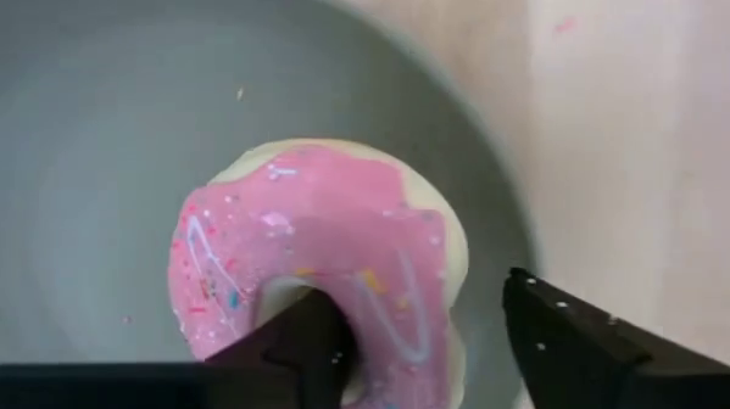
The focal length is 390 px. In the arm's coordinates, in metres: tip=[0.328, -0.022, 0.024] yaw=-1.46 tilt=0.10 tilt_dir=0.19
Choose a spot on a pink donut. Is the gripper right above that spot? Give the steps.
Pink donut: pixel (315, 220)
Spot straight below the gripper: (429, 282)
Error right in the image ~ -0.027 m
Error up in the image ~ 0.024 m
Image right, in the arm's axes = (cos(yaw), sin(yaw)) = (cos(-1.46), sin(-1.46)) = (0.111, -0.994)
Image up, in the arm's axes = (-sin(yaw), cos(yaw)) = (0.994, 0.111)
Move = error right * image right + error up * image up = -0.027 * (0.111, -0.994) + 0.024 * (0.994, 0.111) = (0.021, 0.030) m
New position = tip + move = (0.328, -0.022) + (0.021, 0.030) = (0.349, 0.008) m
Length of the move = sqrt(0.021**2 + 0.030**2) = 0.037 m
Lined up (within 0.02 m)? 0.037 >= 0.02, so no
